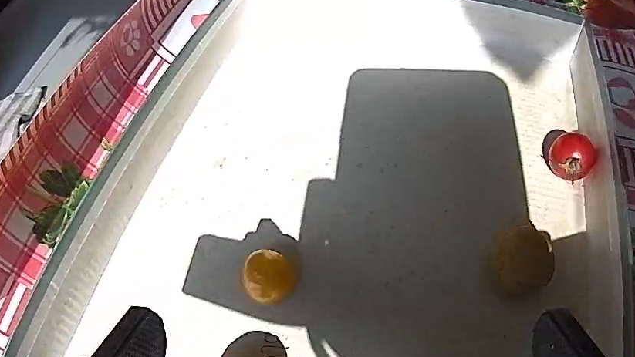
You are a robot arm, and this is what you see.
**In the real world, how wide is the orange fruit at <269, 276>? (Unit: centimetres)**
Approximately 2.1 cm.

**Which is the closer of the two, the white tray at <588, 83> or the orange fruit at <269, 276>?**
That would be the orange fruit.

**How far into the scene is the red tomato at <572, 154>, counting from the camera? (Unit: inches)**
About 7.6 in from the camera.

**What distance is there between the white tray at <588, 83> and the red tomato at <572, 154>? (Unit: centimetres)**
Somewhere around 5.4 cm.

